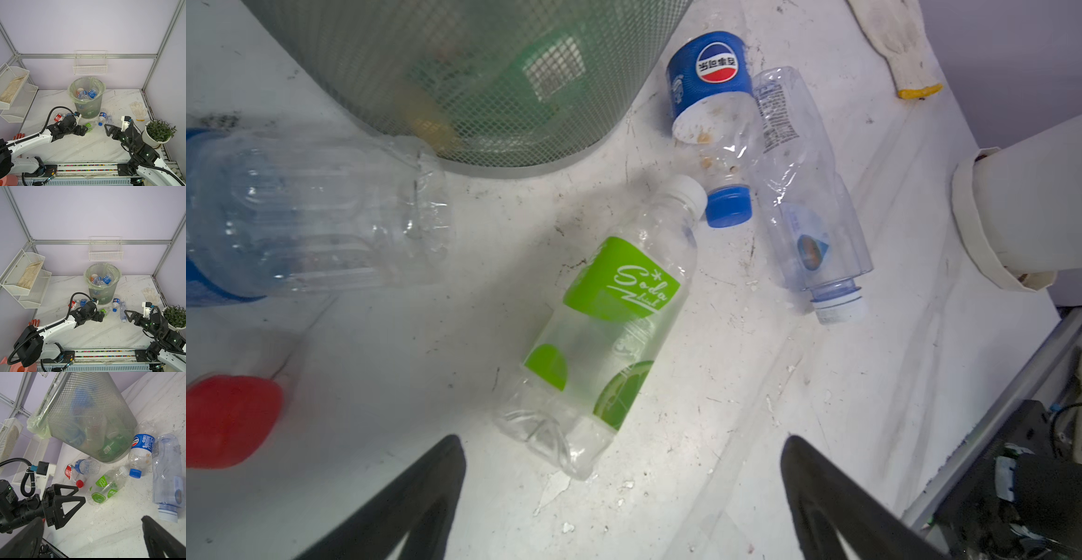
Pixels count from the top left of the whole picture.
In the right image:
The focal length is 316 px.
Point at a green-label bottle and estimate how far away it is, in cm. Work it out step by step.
Location: (612, 329)
Edge pixels: (569, 286), (661, 347)
Span in pixels = sqrt((661 - 569)^2 + (347 - 286)^2) = 110 px
Physical span ≈ 5.3 cm
Depth = focal length * physical span / span in pixels = 316 * 5.3 / 110 = 15.2 cm
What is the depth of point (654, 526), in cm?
19.2
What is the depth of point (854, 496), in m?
0.07
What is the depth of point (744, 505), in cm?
21.3
